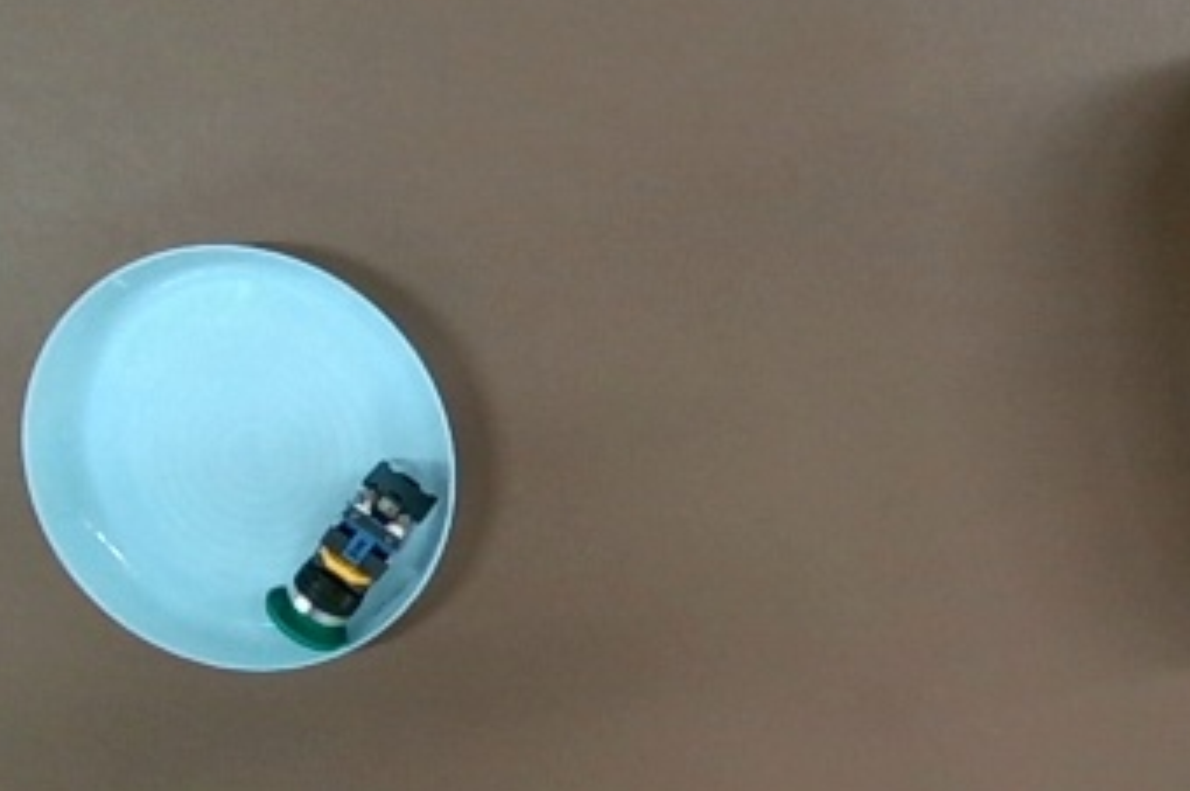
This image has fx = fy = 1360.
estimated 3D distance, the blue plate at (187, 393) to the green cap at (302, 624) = 11.2 cm
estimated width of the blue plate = 18.5 cm
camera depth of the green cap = 57.3 cm
